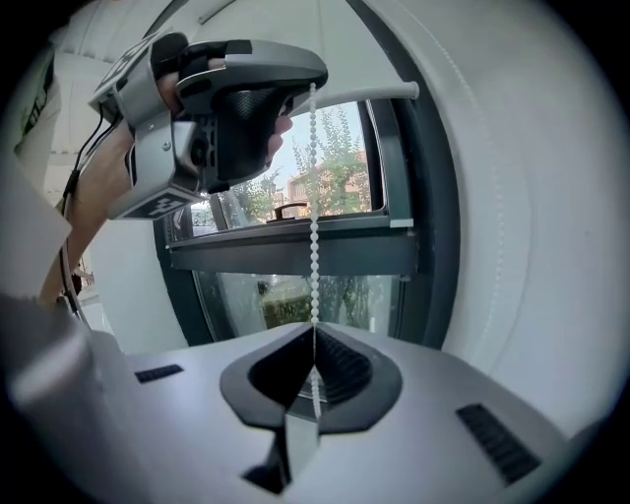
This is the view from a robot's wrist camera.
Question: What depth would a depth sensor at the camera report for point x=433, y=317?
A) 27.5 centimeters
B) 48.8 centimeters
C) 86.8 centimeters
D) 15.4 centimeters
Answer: D) 15.4 centimeters

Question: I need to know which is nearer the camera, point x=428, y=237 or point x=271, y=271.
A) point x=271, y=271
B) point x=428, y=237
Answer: B) point x=428, y=237

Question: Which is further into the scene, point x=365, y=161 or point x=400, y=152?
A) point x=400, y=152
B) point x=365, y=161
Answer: B) point x=365, y=161

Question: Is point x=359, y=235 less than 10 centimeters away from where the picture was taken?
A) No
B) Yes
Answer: A) No

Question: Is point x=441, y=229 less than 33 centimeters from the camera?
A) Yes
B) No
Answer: A) Yes

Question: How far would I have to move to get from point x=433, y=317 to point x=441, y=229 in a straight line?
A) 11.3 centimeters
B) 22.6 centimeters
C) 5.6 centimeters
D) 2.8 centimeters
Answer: A) 11.3 centimeters

